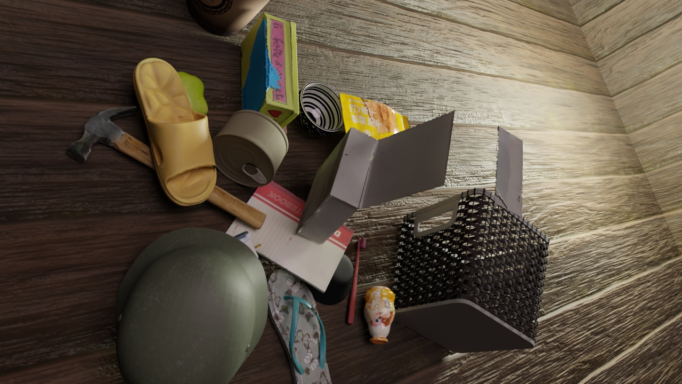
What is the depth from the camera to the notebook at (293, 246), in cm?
92.7
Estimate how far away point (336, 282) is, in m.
0.935
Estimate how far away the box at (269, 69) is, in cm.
99.4
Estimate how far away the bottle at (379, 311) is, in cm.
98.5
